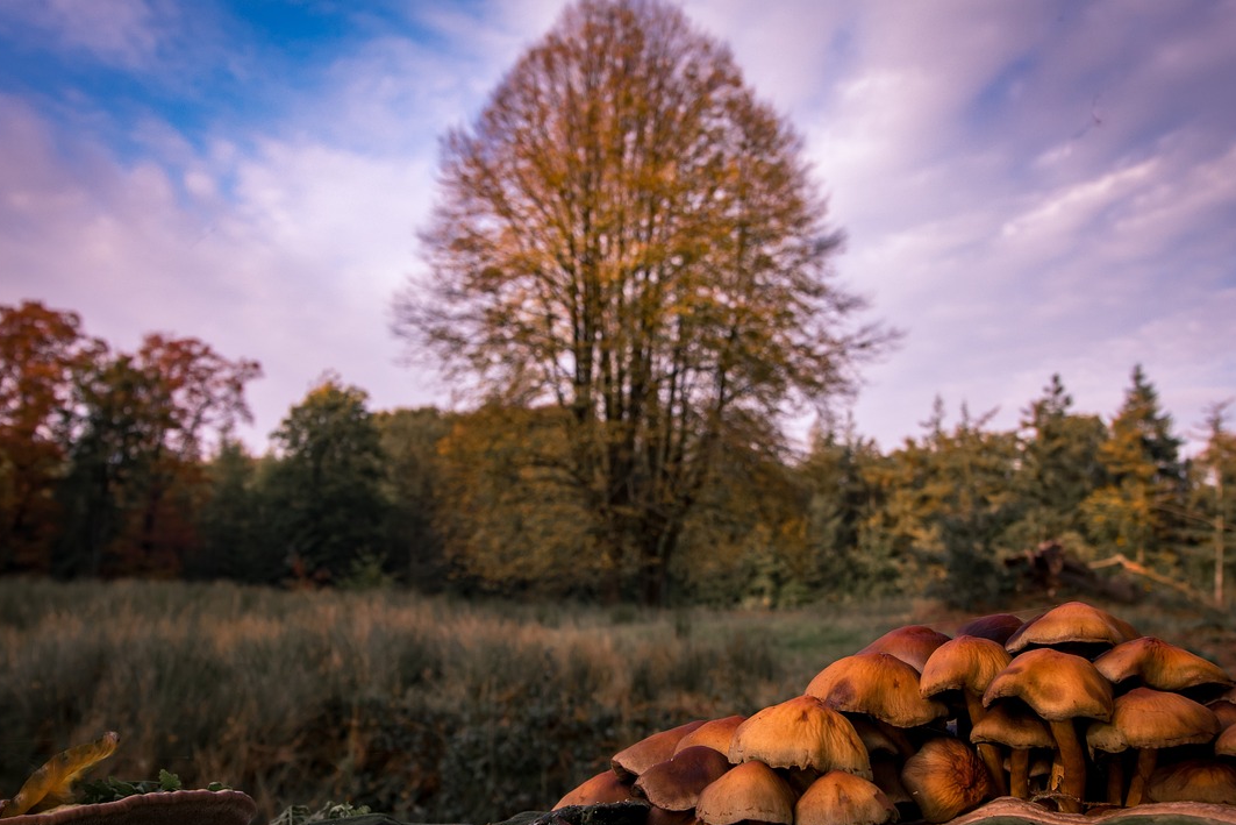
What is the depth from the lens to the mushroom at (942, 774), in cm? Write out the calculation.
Edge pixels: (926, 741), (969, 811)
Actual span across the view ≈ 3.0 cm
Span in the image = √((969 − 926)² + (811 − 741)²) = 82 px
Focal length ≈ 840 px
Distance = focal length × actual span ÷ span in the image = 840 × 3.0 ÷ 82 = 30.7 cm
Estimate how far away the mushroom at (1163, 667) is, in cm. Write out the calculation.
Edge pixels: (1094, 663), (1232, 681)
Actual span across the view ≈ 4.9 cm
Span in the image = √((1232 − 1094)² + (681 − 663)²) = 139 px
Distance = focal length × actual span ÷ span in the image = 840 × 4.9 ÷ 139 = 29.6 cm
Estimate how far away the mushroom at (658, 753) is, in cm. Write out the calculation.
Edge pixels: (616, 771), (704, 720)
Actual span across the view ≈ 4.2 cm
Span in the image = √((704 − 616)² + (771 − 720)²) = 102 px
Distance = focal length × actual span ÷ span in the image = 840 × 4.2 ÷ 102 = 34.6 cm
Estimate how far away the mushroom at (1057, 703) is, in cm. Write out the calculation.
Edge pixels: (988, 685), (1081, 809)
Actual span across the view ≈ 5.1 cm
Span in the image = √((1081 − 988)² + (809 − 685)²) = 155 px
Distance = focal length × actual span ÷ span in the image = 840 × 5.1 ÷ 155 = 27.6 cm
